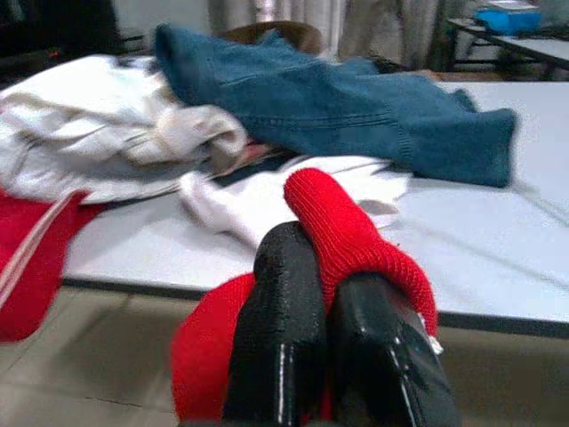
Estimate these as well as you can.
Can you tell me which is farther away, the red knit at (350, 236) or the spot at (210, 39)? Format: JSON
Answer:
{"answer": "spot at (210, 39)"}
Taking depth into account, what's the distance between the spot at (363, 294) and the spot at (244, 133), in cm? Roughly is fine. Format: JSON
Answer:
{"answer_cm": 32}
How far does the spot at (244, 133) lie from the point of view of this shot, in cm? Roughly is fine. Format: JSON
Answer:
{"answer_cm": 36}
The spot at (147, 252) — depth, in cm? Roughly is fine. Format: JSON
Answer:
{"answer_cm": 31}
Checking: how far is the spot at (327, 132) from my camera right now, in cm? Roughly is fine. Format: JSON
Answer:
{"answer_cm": 39}
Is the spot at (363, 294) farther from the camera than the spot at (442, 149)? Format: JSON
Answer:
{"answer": false}
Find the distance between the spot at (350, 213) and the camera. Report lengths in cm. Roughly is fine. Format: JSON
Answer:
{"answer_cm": 8}
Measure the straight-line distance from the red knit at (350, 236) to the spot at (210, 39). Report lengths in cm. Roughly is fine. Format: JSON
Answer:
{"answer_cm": 34}
